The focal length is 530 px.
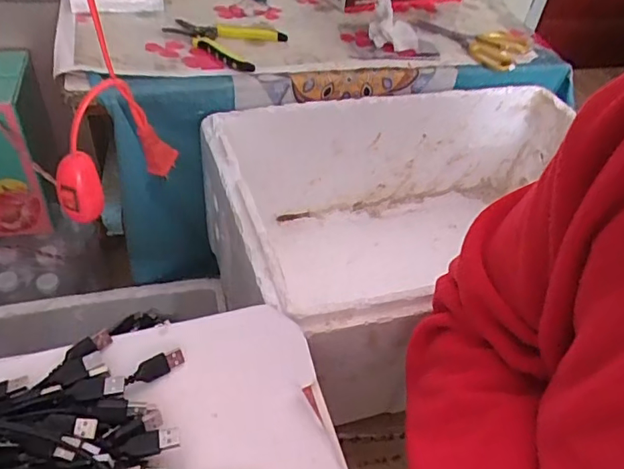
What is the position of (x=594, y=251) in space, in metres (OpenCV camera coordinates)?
(0.133, 0.008, 0.250)

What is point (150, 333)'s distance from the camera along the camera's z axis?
0.412 metres

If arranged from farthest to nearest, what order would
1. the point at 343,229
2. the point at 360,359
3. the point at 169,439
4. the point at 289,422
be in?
the point at 343,229 → the point at 360,359 → the point at 289,422 → the point at 169,439

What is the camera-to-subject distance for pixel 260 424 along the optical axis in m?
0.372

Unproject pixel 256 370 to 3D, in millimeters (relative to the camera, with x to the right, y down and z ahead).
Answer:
(-42, 103, 400)

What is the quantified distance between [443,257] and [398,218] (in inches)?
4.00

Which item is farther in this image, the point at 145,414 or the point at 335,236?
the point at 335,236

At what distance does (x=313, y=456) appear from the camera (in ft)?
1.169

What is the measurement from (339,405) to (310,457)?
22.7 cm

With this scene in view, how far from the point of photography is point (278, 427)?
37.2 cm

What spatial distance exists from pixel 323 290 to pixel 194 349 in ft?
1.191

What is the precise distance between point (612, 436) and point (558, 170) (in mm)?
128

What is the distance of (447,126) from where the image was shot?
787 mm

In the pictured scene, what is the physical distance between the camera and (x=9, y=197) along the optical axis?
2.591 ft

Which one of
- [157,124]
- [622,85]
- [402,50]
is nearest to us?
[622,85]

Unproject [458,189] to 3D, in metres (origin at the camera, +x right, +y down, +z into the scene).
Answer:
(0.248, -0.076, 0.893)

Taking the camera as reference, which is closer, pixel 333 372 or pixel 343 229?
pixel 333 372

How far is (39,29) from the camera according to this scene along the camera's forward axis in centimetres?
74.1

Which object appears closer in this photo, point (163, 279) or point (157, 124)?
point (157, 124)

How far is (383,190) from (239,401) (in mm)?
525

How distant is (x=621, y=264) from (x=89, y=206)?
0.338m

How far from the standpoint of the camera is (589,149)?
0.852ft

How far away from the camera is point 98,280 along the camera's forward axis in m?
1.001
